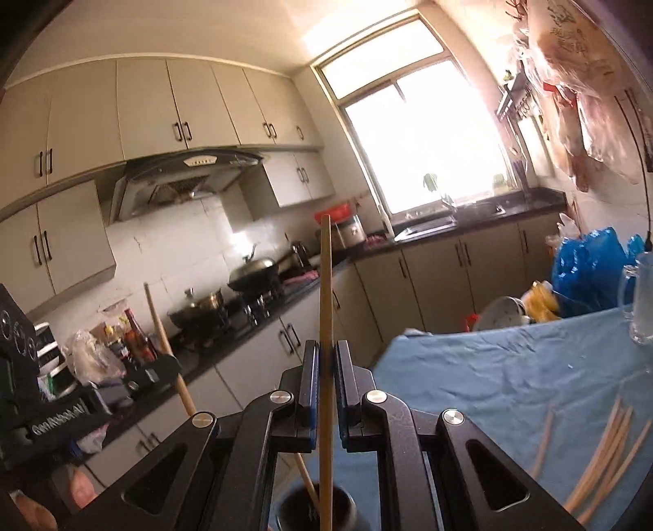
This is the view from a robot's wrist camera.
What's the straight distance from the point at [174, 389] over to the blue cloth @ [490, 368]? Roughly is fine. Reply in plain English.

In the real scene, the point at [174, 389] and the blue cloth @ [490, 368] are separated by 897 millimeters, point to point.

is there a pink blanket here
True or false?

false

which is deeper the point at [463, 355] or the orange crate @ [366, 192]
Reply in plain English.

No orange crate in view, so I can't say.

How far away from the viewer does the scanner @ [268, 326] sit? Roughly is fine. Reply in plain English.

I'd need a view that shows the scanner, and this one doesn't.

